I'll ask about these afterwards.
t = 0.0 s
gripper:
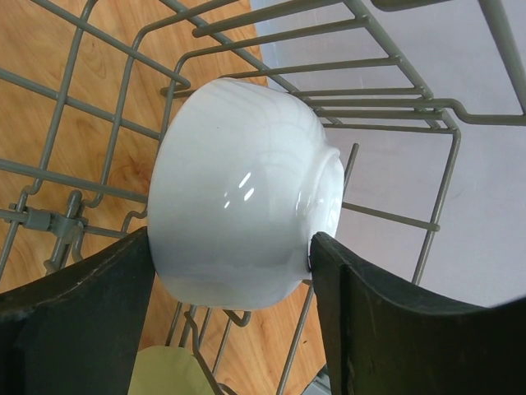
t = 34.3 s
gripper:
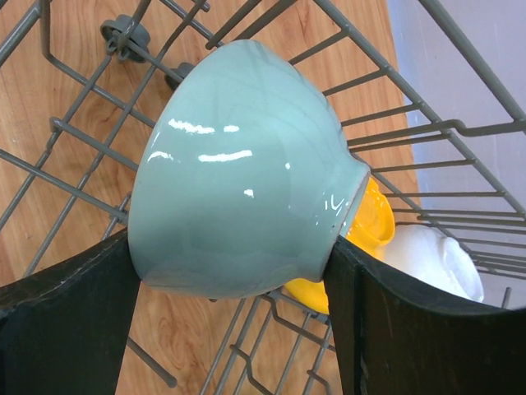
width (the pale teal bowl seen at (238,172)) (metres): 0.070
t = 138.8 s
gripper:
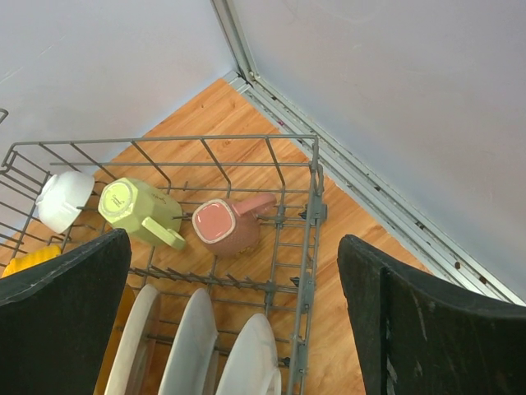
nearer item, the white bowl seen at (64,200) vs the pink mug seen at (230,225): pink mug
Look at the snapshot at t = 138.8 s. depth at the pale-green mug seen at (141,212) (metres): 0.466
